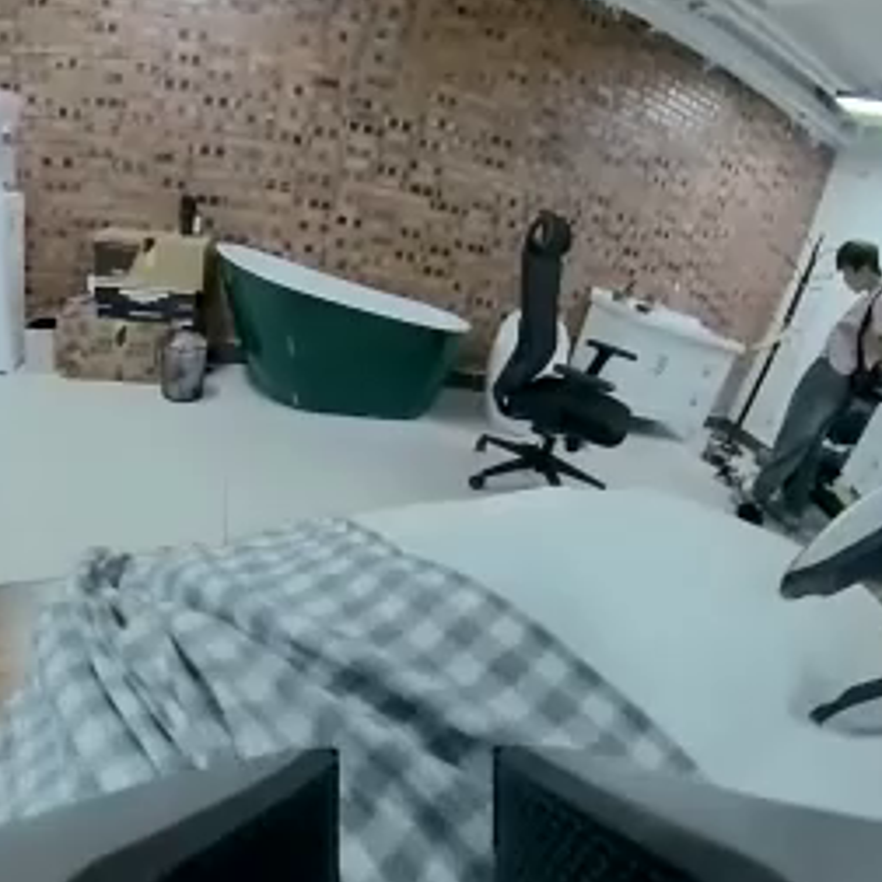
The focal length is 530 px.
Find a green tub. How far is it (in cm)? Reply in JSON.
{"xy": [330, 320], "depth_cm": 231.0}
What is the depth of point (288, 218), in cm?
260.4
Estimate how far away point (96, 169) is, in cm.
216.4
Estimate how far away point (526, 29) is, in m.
2.35
